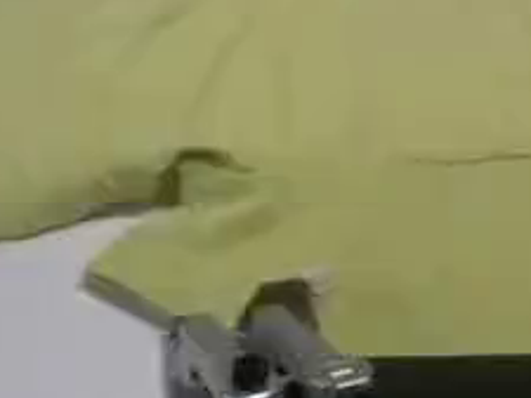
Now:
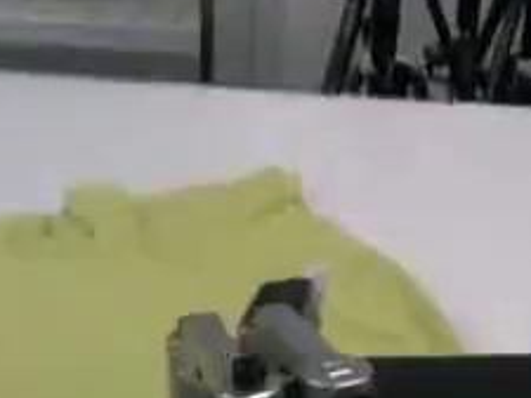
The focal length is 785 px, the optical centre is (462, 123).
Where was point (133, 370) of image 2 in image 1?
[324, 128]
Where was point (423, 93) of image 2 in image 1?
out of view
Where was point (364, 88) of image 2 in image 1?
out of view
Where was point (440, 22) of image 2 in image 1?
out of view
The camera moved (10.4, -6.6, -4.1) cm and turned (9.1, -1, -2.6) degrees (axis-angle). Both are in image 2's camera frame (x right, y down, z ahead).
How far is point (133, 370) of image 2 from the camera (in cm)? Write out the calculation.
In image 1: (324, 128)
Lens distortion: small
Corrected for the turn = (324, 128) rotated by (-9.1, 1, 2.6) degrees = (333, 248)
Parallax in x = 333 - 133 = 200 px
Pixels from centre = 333 - 462 = -129 px
Depth = (focal length * move right - pixels from centre * move ahead) / parallax = (785 * 10.4 - (-129) * (-4.1)) / 200 = (8164 - 528.9) / 200 = 7635.1 / 200 = 38.2 cm
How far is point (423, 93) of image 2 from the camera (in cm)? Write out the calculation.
In image 1: out of view, so can't triangulate
Estimated depth ≈ 134.0 cm
